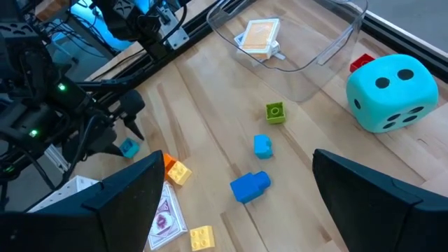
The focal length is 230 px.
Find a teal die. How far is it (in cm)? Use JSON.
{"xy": [389, 92], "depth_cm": 28.4}
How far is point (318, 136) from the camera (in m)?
0.375
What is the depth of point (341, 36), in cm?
32.1
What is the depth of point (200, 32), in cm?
59.0
